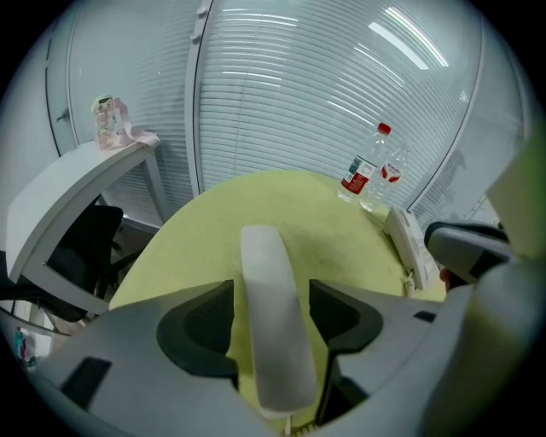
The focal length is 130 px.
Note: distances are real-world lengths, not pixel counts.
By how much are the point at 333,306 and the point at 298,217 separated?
19.8cm

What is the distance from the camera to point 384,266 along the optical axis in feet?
0.67

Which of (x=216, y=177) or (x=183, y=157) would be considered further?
(x=216, y=177)

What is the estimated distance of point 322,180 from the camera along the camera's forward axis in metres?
0.41

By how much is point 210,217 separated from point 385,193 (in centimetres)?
45.9

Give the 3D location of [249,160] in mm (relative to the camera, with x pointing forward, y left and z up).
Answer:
(480, 90, 230)

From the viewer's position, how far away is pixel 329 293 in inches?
2.49

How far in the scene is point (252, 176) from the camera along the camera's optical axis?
32.1cm

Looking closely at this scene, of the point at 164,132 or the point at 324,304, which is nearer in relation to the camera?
the point at 324,304

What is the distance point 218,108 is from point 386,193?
608mm

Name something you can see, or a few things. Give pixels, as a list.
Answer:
- handset (269,257)

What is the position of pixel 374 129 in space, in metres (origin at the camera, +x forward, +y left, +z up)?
(0.344, -0.380, 0.329)

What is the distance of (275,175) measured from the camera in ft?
1.15

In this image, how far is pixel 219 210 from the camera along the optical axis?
214mm

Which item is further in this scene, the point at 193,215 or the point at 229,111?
the point at 229,111

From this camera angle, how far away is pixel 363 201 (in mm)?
368

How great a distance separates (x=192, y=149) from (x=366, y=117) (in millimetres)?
649

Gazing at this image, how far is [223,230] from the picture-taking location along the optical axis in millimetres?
188
